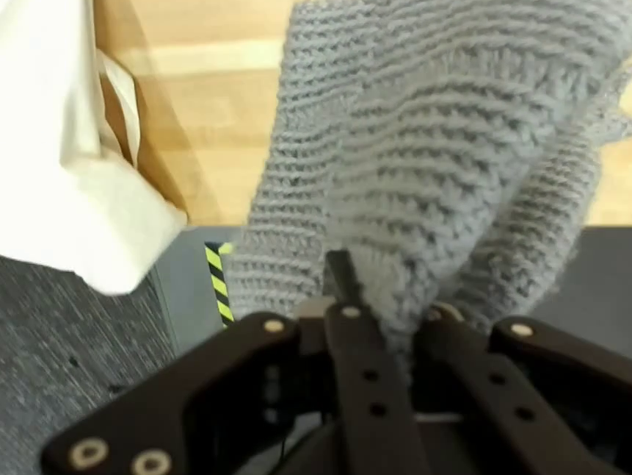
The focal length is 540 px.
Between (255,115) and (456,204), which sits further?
(255,115)

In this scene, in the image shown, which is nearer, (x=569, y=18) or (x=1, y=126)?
(x=569, y=18)

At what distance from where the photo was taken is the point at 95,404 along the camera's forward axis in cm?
249.2

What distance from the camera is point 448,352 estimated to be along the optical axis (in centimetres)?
10.9

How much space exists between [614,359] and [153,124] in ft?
1.545

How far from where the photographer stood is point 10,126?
1.659ft

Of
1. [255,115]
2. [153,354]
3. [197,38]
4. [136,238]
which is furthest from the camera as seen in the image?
[153,354]

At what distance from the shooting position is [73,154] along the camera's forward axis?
443mm

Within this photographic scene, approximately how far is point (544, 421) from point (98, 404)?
2727 mm

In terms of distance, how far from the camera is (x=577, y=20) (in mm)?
139

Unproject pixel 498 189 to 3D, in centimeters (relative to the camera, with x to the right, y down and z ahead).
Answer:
(4.4, -1.2, 13.7)

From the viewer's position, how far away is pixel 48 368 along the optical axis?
2.344 meters

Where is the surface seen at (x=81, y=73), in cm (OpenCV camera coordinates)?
(-19.7, -13.8, 43.5)

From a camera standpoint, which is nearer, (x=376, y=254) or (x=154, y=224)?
(x=376, y=254)

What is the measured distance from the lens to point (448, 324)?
0.418 ft

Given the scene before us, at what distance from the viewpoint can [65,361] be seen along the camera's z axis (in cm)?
229.3

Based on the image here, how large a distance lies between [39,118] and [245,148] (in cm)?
18.7

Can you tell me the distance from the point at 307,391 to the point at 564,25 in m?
0.109

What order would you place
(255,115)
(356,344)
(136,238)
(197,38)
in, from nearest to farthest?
(356,344)
(197,38)
(255,115)
(136,238)

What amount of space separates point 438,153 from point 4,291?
2300mm

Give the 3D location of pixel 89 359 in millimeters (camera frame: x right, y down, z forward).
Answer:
(-984, 533, 2269)

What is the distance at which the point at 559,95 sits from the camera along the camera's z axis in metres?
0.137

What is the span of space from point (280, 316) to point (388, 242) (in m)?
0.037
